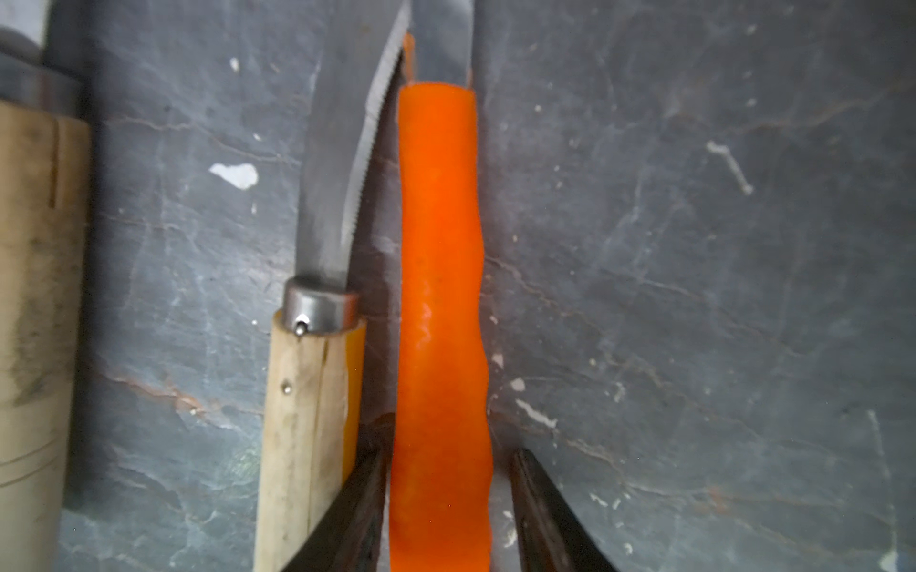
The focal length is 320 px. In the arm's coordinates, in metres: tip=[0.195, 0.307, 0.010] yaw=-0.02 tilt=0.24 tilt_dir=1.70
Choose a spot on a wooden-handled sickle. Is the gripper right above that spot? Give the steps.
Wooden-handled sickle: at (306, 396)
Spot straight below the gripper: (451, 468)
Gap right in the picture ≈ -0.032 m
Gap up in the picture ≈ 0.032 m
Picture right, in the arm's axes = (cos(yaw), sin(yaw)) = (cos(-0.02), sin(-0.02)) = (1.000, -0.020)
Picture up, in the arm's axes = (-sin(yaw), cos(yaw)) = (0.020, 1.000)
Move = gap right · picture right + gap up · picture up = -0.032 · (1.000, -0.020) + 0.032 · (0.020, 1.000) = (-0.031, 0.033) m
New position = tip + move = (0.195, 0.307) + (-0.031, 0.033) = (0.164, 0.340) m
Length of the move = √((-0.031)² + 0.033²) = 0.045 m
Lined up (within 0.02 m)? 0.045 ≥ 0.02, so no
